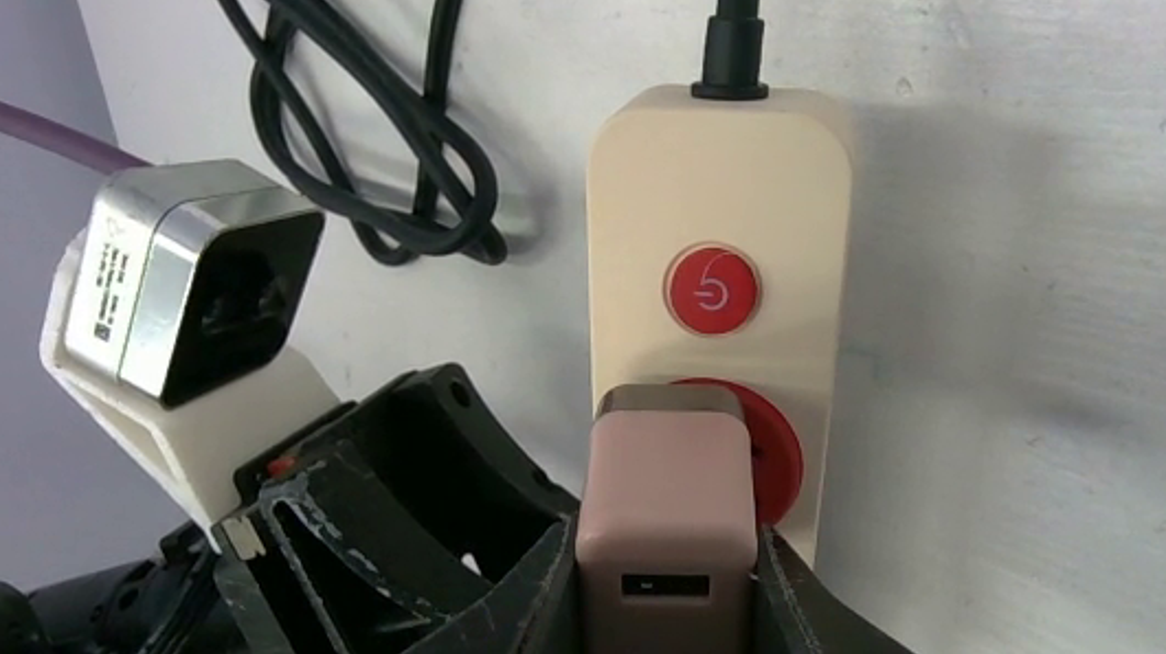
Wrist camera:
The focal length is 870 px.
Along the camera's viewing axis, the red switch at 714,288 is 14.9 centimetres out.
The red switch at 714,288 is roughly 1.6 centimetres across.
